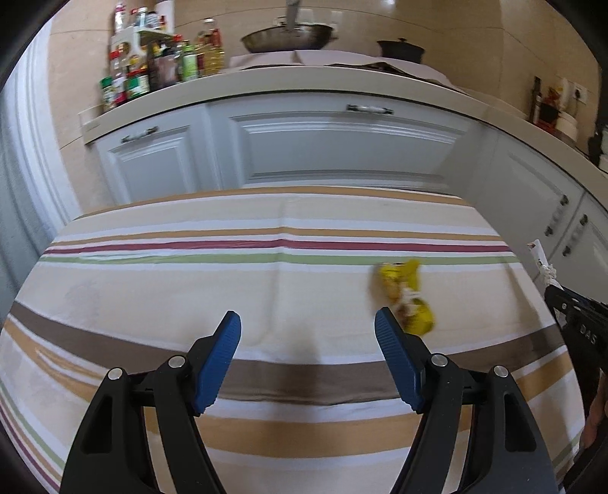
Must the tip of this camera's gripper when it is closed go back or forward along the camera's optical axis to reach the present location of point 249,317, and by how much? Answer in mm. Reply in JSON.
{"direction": "forward", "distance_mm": 36}

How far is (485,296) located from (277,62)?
671 mm

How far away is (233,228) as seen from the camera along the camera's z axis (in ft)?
0.803

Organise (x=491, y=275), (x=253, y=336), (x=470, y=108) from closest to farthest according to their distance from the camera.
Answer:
(x=253, y=336)
(x=491, y=275)
(x=470, y=108)

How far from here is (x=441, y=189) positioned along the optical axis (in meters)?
0.666

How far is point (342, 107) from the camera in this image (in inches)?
18.86

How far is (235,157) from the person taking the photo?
1.814 ft

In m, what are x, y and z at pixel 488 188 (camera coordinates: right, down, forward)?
(0.577, -0.213, 0.555)

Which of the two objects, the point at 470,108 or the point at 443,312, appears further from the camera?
the point at 470,108

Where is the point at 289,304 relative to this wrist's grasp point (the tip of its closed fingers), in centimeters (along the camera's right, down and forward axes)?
(-1.3, 0.3, 4.5)

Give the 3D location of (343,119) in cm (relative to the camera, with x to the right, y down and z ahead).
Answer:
(9.0, -33.8, 50.3)

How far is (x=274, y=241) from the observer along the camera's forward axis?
0.230 m

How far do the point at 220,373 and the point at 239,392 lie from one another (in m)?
0.056

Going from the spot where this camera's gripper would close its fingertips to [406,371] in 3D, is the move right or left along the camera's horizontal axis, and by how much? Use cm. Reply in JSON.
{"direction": "right", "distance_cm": 3.7}

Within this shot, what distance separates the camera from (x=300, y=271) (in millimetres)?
201

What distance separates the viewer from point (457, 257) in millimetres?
213

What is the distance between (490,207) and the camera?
56.4 cm

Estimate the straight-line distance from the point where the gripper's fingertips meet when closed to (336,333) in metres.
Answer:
0.039

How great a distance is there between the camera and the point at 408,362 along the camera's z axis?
0.243 ft

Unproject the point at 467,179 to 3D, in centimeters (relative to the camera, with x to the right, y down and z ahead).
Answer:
(55.7, -26.3, 63.7)

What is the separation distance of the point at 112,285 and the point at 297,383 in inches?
8.28

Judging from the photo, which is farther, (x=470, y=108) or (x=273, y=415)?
(x=470, y=108)

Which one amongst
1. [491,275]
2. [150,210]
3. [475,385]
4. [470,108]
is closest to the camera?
[475,385]

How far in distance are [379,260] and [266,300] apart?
0.359 ft

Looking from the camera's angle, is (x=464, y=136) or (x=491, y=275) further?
(x=464, y=136)

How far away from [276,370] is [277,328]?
0.032 metres
